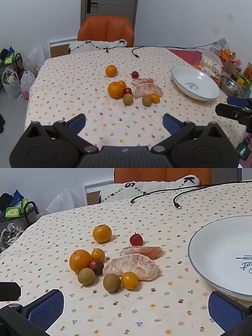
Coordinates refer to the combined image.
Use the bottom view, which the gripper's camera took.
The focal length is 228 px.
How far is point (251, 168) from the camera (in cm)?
157.7
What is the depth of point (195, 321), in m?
0.25
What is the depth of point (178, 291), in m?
0.30
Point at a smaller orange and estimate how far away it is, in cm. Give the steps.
Location: (102, 233)
Edges: (93, 237), (112, 230)
Size in the image = sqrt((112 - 93)^2 + (237 - 230)^2) = 20 px
Physical size ≈ 4.1 cm
Depth = focal length * physical size / size in the image = 228 * 4.1 / 20 = 46.7 cm
